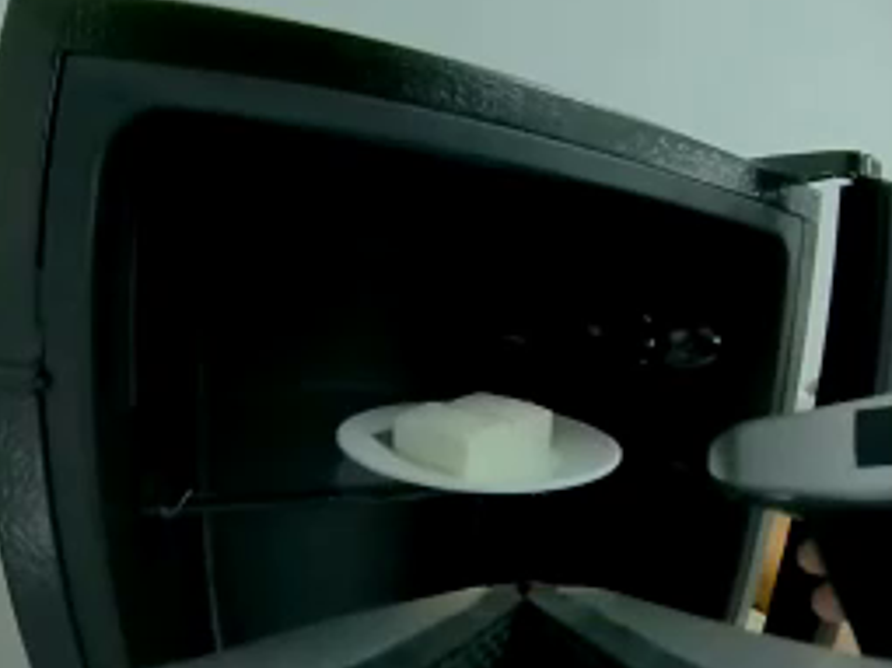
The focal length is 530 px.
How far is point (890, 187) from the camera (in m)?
0.237
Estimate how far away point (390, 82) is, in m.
0.157
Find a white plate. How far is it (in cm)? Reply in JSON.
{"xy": [582, 456], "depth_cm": 27.9}
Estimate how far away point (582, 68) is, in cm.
74.4
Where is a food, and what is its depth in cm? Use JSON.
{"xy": [480, 438], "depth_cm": 26.1}
